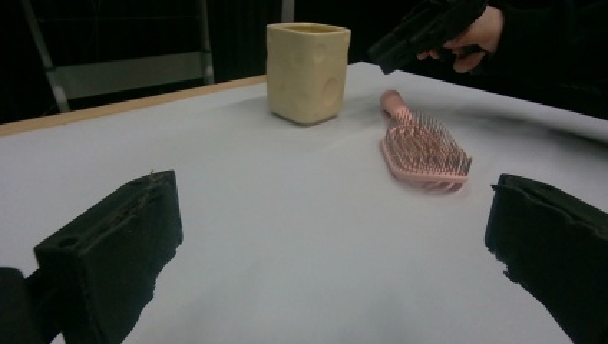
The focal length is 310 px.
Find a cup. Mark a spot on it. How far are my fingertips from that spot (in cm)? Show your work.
Where the fingertips would meet: pixel (330, 192), depth ≈ 11.4 cm
Cup: pixel (307, 46), depth ≈ 33.9 cm
Forward = object depth - fingertip depth = 33.9 - 11.4 = 22.5 cm
Right of the fingertips ≈ -0.6 cm
Down from the fingertips ≈ -14.5 cm
Distance = √(forward² + right² + down²) = √(22.5² + (-0.6)² + (-14.5)²) = 26.8 cm
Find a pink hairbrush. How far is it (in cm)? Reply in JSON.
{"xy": [428, 161], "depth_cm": 31.5}
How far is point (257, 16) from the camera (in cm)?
170.7
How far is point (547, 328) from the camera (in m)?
0.175
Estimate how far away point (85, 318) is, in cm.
5.7
